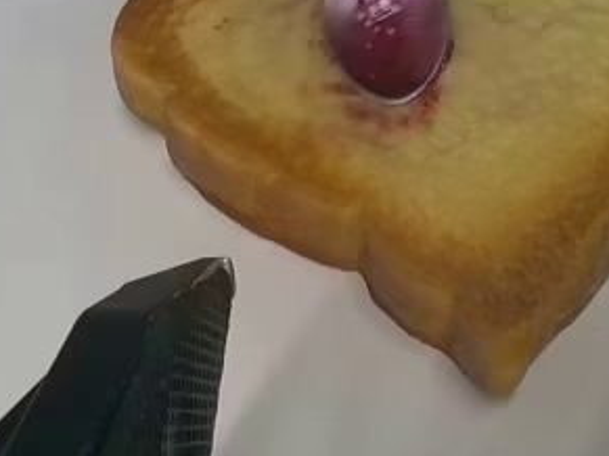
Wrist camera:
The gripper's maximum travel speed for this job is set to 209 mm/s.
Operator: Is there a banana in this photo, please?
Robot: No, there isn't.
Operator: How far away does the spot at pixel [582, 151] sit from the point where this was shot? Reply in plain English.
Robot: Approximately 15.5 centimetres.
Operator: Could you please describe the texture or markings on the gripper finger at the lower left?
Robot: It has a row of fine parallel ridges along one side.
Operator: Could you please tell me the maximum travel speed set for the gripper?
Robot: The maximum travel speed is set to 209 mm/s.
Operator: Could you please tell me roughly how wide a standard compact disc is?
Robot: About 12 centimetres across.
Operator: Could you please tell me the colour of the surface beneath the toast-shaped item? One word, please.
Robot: White
